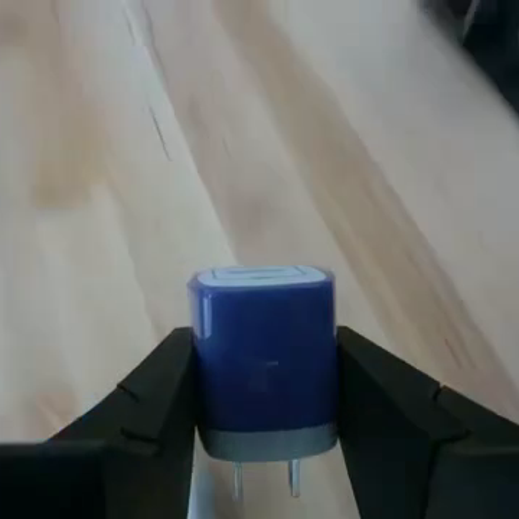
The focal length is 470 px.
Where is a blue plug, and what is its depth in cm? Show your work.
Location: (264, 307)
Edge pixels: (200, 385), (336, 378)
Size in the image = sqrt((336 - 200)^2 + (385 - 378)^2) = 136 px
Real size: about 2.6 cm
Distance = focal length * real size / size in the image = 470 * 2.6 / 136 = 9.0 cm
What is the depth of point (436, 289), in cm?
18.7
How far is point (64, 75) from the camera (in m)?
0.274
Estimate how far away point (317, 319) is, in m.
0.087
